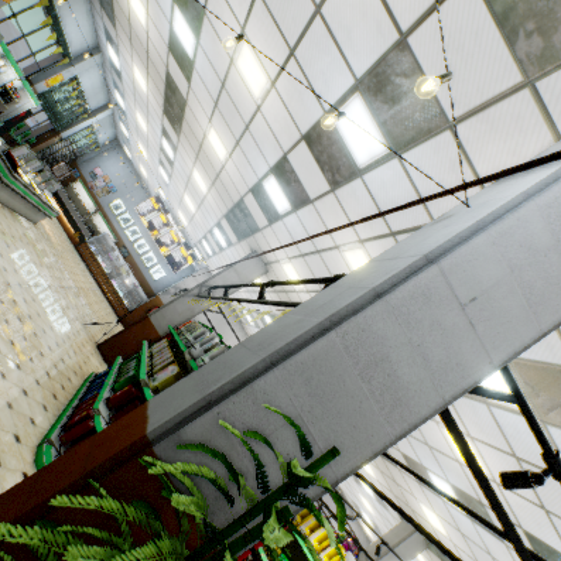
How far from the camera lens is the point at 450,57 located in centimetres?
399

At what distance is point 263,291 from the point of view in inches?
239

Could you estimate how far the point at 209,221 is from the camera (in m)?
15.8

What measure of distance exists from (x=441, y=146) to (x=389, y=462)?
10.1 m

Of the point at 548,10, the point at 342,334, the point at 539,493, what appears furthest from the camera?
the point at 539,493

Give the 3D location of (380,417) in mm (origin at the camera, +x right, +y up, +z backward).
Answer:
(454, -642, -2173)

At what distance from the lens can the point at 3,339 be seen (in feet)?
17.7

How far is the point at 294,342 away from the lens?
2114 mm

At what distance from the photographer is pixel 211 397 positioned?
2.00 m

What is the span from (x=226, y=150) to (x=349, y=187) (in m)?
4.52

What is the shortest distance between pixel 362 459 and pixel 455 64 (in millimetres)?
3367

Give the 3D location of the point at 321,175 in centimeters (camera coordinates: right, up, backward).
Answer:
(58, 157, -700)

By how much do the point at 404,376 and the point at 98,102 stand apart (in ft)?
72.5

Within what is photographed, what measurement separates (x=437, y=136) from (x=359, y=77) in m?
1.14

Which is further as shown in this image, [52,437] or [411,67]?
[52,437]

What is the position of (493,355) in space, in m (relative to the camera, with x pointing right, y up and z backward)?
(1.02, -0.37, -2.36)

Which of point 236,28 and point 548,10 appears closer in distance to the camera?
point 548,10

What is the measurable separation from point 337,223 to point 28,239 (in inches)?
317

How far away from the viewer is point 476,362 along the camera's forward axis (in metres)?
2.33

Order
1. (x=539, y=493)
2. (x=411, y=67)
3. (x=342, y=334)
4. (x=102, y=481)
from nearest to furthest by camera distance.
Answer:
(x=102, y=481) < (x=342, y=334) < (x=411, y=67) < (x=539, y=493)

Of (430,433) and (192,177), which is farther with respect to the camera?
(192,177)

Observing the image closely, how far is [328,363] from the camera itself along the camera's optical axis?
211 centimetres

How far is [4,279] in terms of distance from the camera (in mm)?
6940
